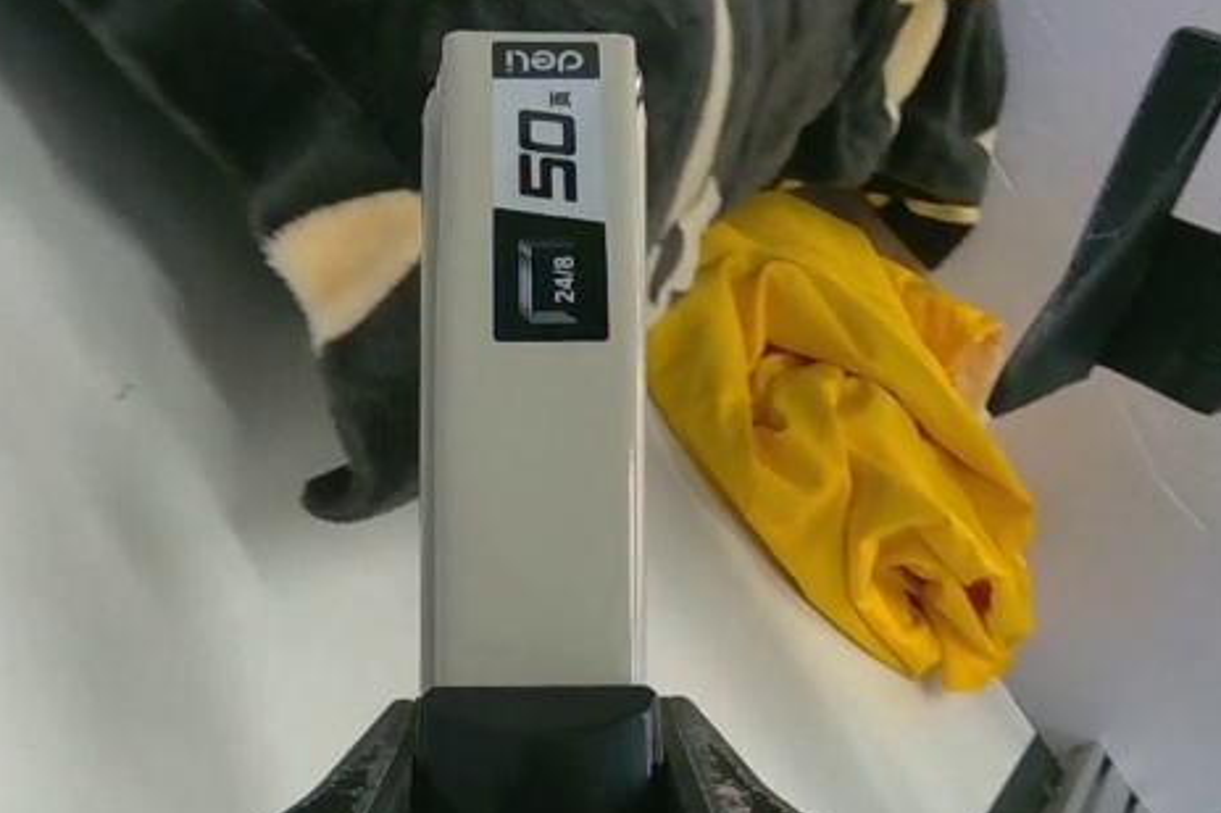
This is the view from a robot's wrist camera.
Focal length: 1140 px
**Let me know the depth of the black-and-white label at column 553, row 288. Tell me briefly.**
The black-and-white label at column 553, row 288 sits 13.0 centimetres from the camera.

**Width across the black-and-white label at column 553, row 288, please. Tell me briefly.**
For the black-and-white label at column 553, row 288, the width is 1.3 centimetres.

